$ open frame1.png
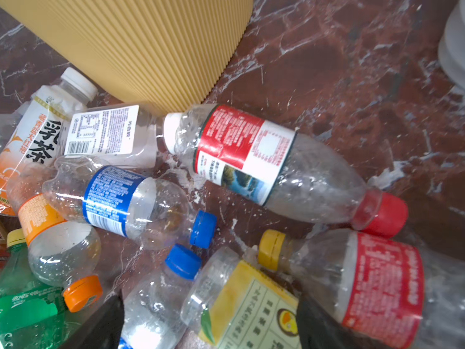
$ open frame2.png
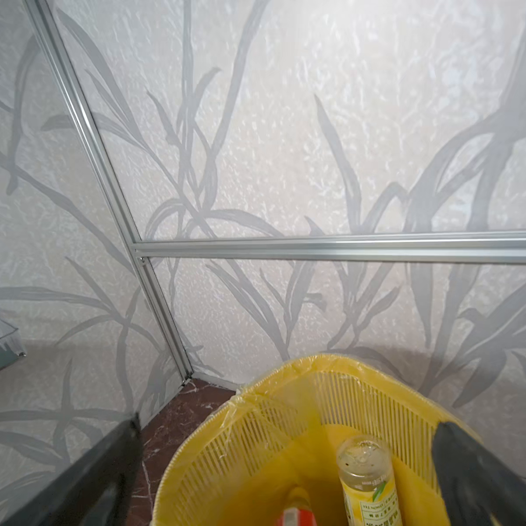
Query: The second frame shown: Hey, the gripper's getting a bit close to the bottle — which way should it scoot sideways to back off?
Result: Left
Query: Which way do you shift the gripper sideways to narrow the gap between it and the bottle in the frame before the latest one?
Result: Left
